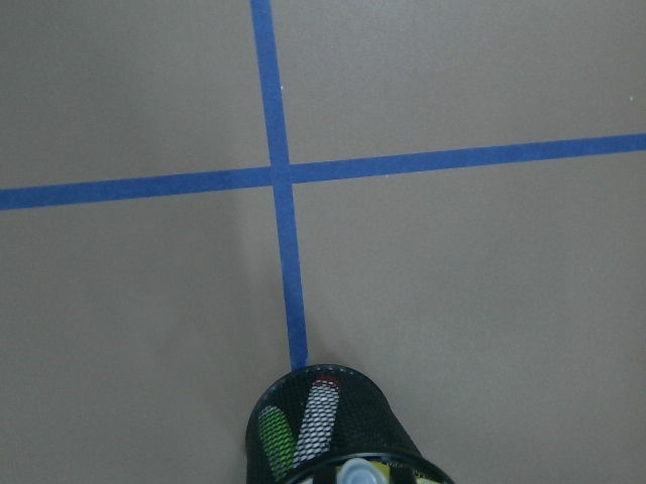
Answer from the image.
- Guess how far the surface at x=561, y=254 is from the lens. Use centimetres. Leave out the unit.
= 27.2
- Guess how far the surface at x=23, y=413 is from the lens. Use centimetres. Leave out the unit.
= 23.5
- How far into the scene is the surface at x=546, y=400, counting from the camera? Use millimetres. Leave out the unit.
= 279
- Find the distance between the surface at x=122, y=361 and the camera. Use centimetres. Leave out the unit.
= 24.0
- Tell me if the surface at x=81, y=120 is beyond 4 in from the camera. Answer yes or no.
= Yes
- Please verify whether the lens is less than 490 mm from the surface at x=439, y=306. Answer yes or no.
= Yes
